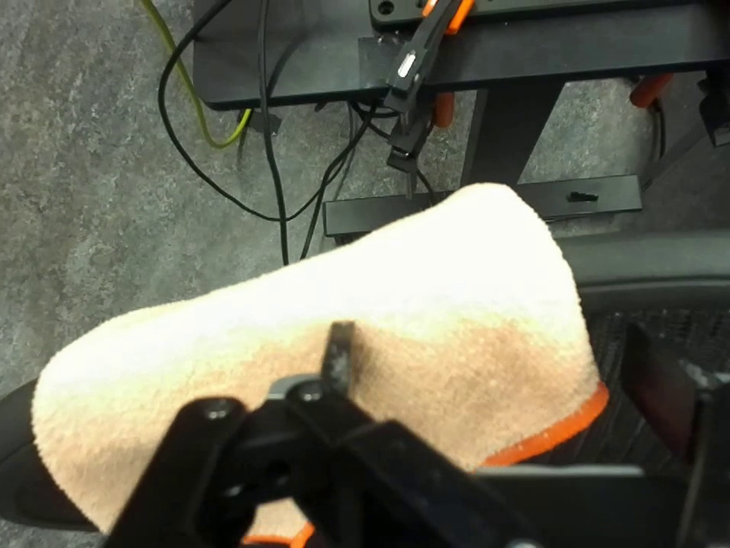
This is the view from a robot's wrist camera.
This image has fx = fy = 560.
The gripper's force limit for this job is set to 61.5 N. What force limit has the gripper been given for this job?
The gripper's force limit is 61.5 N.
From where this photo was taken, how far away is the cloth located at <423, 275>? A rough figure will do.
Approximately 16 centimetres.
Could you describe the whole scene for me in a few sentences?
A cream and peach-toned fuzzy cloth with an orange border fills much of the view, with blurry black gripper parts in front of it. Behind it are a dark table with metal legs, a black and orange device at its edge, and loose black and yellow-green cables. The floor is mottled grey, and part of a black mesh chair seems to be under the cloth.
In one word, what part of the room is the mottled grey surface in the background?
Floor
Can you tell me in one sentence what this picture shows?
A pale, fuzzy cloth with orange edging is seen up close in front of a black gripper, with a dark table, cables and a grey floor beyond it.
